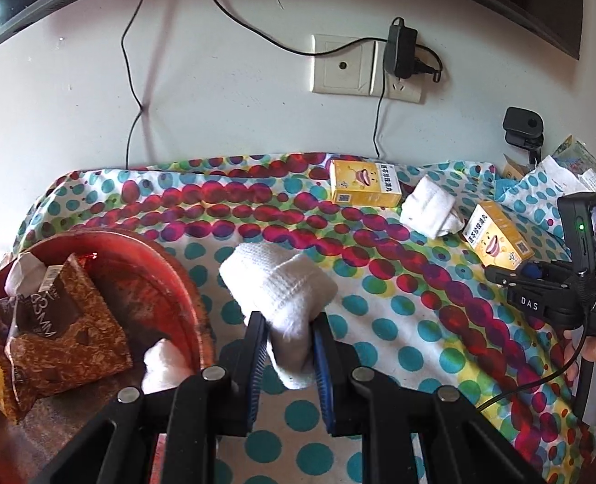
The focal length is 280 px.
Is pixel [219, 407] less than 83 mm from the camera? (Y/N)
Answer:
Y
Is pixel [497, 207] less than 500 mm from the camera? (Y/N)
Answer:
Y
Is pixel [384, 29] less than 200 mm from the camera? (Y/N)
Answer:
N
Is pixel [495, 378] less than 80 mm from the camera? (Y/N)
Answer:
N
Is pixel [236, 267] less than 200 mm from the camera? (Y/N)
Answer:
Y
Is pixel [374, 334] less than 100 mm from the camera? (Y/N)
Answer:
N
